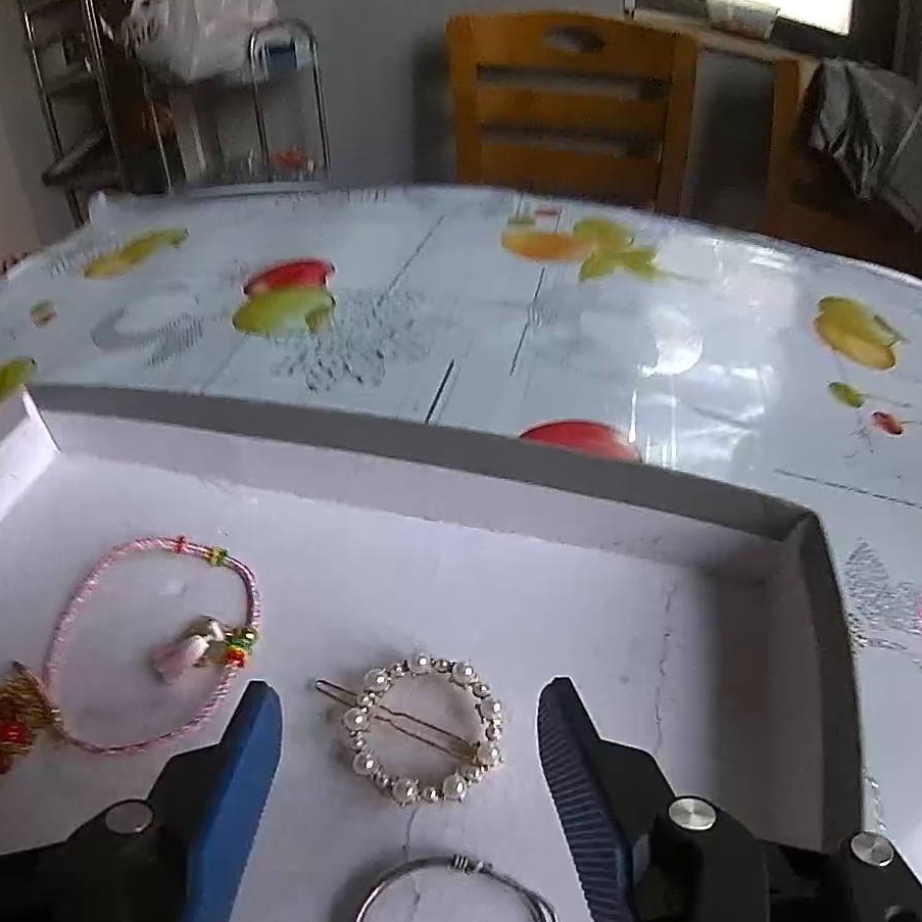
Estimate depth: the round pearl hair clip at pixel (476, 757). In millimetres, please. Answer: 145 mm
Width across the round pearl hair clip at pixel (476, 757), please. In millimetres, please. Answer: 40 mm
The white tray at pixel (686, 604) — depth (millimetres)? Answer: 172 mm
